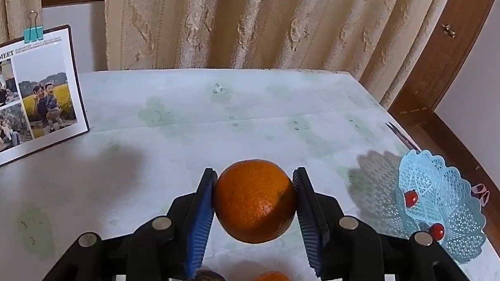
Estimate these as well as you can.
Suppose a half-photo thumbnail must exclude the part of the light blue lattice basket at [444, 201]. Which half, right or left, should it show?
left
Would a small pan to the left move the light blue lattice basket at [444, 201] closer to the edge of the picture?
yes
